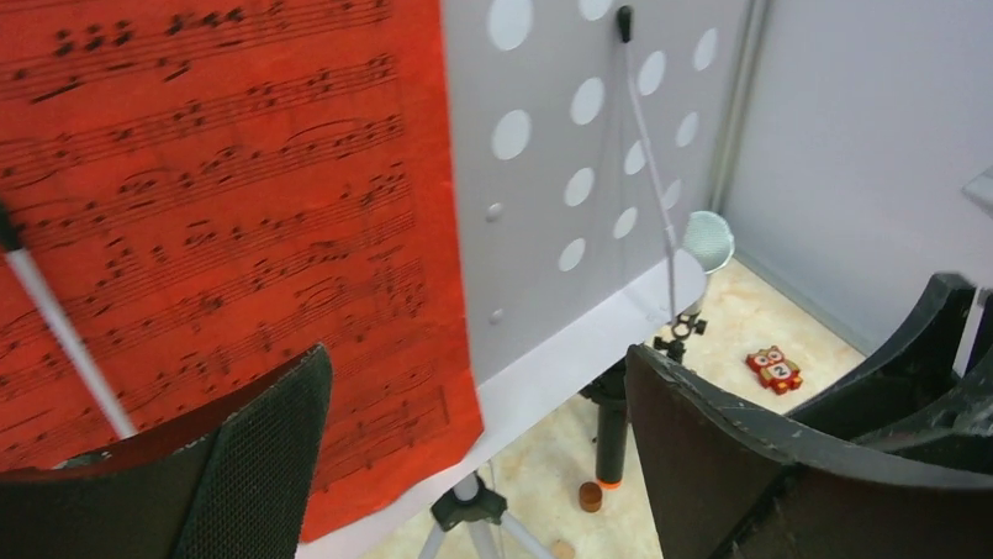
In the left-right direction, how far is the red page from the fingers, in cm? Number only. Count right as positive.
-7.1
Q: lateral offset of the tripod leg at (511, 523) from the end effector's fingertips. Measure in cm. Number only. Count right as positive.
2.7
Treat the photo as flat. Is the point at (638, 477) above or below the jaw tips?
below
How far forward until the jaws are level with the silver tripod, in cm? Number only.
6.3
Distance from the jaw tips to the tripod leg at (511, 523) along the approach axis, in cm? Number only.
5.7
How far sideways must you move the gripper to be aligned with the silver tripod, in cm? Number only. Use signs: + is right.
-0.6
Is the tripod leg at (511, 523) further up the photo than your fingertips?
no
